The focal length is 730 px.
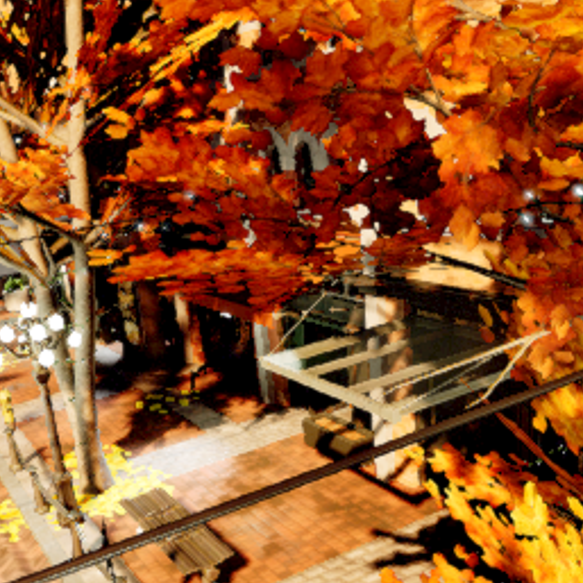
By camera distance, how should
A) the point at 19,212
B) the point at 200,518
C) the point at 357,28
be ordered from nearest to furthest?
the point at 200,518, the point at 357,28, the point at 19,212

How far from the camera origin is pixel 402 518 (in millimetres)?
10805

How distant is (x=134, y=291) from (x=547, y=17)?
17205 millimetres

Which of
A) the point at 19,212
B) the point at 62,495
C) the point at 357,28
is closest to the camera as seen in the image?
the point at 357,28

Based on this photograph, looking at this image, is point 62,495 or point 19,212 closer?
point 19,212

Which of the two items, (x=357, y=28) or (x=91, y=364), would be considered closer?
(x=357, y=28)

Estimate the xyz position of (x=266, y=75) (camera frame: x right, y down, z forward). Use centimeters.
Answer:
(-8, -55, 193)

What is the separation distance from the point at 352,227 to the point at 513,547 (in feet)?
7.14

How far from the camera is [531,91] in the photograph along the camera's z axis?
2.10m

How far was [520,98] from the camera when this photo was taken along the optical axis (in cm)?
211

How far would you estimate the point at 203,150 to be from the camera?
276 cm

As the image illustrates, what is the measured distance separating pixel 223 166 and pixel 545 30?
124 cm

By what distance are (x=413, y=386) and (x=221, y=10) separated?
9993mm

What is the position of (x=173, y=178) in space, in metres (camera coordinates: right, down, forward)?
(-0.49, -0.45, 2.93)

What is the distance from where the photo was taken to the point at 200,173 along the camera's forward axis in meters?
2.87

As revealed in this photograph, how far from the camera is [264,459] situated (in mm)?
13041

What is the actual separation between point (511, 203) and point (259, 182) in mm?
981

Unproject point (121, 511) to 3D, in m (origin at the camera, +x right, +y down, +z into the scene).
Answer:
(-2.83, 3.63, 11.41)

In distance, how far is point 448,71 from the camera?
2.15 metres

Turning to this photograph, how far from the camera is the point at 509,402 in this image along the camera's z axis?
2.14m

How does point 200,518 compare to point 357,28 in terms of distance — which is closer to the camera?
point 200,518

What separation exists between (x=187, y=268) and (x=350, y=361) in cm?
674

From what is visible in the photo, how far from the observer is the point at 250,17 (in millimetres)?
1796
